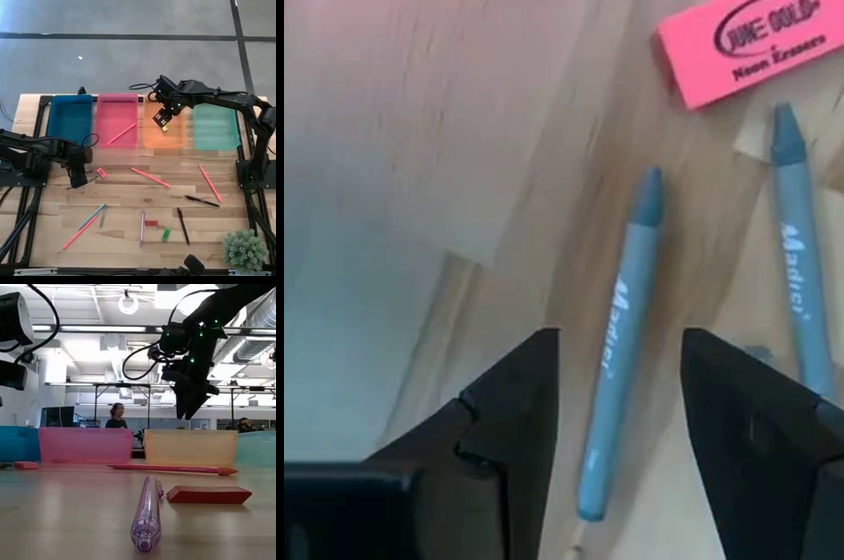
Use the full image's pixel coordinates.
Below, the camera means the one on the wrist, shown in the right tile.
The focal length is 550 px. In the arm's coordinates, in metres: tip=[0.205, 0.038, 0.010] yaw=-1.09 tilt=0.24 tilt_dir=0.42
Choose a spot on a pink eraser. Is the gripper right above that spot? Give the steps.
Pink eraser: pixel (767, 29)
Where the gripper would land: (621, 332)
Offset right in the image ≈ 0.032 m
Offset up in the image ≈ 0.069 m
Image right, in the arm's axes = (cos(yaw), sin(yaw)) = (cos(-1.09), sin(-1.09)) = (0.462, -0.887)
Image up, in the arm's axes = (-sin(yaw), cos(yaw)) = (0.887, 0.462)
Move = offset right × image right + offset up × image up = 0.032 × (0.462, -0.887) + 0.069 × (0.887, 0.462) = (0.076, 0.003) m
New position = tip + move = (0.205, 0.038) + (0.076, 0.003) = (0.281, 0.041) m
Distance to move = √(0.076² + 0.003²) = 0.076 m
Lined up (within 0.02 m)? 0.076 ≥ 0.02, so no
